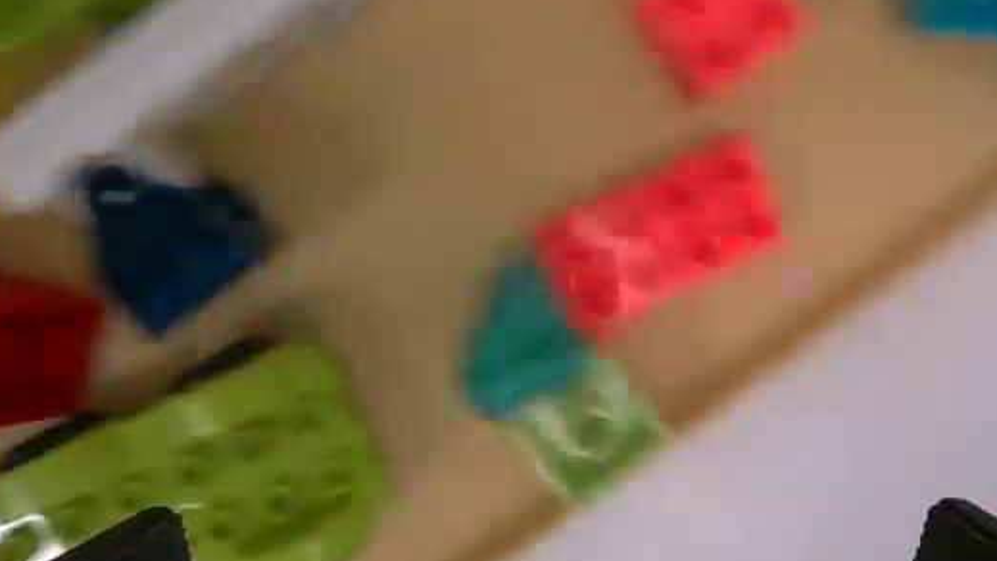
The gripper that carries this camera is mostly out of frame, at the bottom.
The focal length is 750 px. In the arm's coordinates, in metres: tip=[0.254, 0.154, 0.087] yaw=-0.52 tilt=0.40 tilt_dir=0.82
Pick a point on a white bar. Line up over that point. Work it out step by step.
White bar: pixel (191, 35)
Spot straight below the gripper: (519, 385)
Gap right in the image ≈ -0.071 m
Gap up in the image ≈ 0.082 m
Image right, in the arm's axes = (cos(yaw), sin(yaw)) = (cos(-0.52), sin(-0.52)) = (0.868, -0.497)
Image up, in the arm's axes = (-sin(yaw), cos(yaw)) = (0.497, 0.868)
Move = gap right × image right + gap up × image up = -0.071 × (0.868, -0.497) + 0.082 × (0.497, 0.868) = (-0.021, 0.106) m
New position = tip + move = (0.254, 0.154) + (-0.021, 0.106) = (0.233, 0.260) m
Distance to move = √((-0.021)² + 0.106²) = 0.108 m
Already lined up (within 0.02 m)? 0.108 ≥ 0.02, so no
